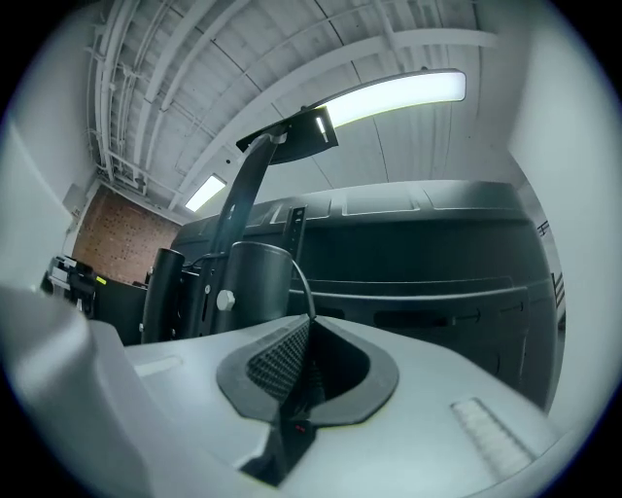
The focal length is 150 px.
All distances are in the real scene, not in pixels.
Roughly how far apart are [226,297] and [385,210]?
254 millimetres

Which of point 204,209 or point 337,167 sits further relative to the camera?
point 204,209

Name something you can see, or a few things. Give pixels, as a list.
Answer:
- thin black cable [308,295]

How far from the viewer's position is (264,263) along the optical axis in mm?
96

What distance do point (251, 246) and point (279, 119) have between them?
5.023ft

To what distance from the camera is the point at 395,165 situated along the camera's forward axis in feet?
4.622

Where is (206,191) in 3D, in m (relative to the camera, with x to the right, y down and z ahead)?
(-1.356, -0.689, 1.534)

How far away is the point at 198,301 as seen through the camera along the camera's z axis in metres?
0.153

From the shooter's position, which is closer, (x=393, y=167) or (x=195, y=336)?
(x=195, y=336)

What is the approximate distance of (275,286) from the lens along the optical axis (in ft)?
0.322

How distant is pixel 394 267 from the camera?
0.191 m

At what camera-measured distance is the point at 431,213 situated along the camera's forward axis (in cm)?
20.0

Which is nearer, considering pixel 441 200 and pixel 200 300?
pixel 200 300

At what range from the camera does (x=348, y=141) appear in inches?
49.09

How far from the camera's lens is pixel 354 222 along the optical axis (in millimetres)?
246

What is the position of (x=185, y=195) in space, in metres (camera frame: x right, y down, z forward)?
(-2.426, -0.937, 2.139)

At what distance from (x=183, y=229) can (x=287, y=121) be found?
63.3cm

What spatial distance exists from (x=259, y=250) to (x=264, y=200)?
236.9 centimetres
